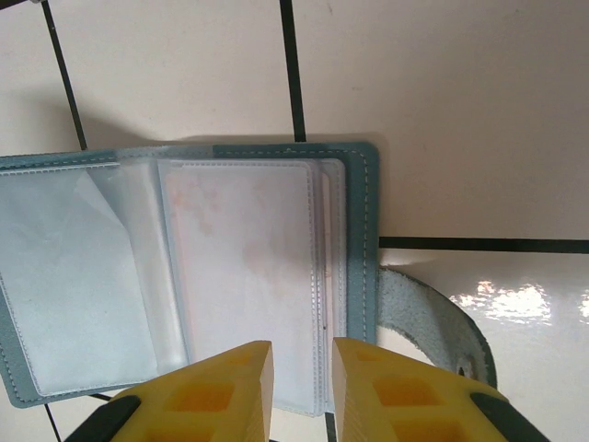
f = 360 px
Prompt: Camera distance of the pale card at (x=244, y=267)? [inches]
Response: It's 5.1 in away.

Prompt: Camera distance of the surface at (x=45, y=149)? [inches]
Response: It's 6.5 in away.

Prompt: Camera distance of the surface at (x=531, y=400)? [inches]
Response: It's 4.5 in away.

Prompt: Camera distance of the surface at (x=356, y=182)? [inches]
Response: It's 4.4 in away.

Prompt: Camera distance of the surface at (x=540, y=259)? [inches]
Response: It's 4.0 in away.

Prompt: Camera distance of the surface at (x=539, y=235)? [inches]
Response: It's 3.9 in away.

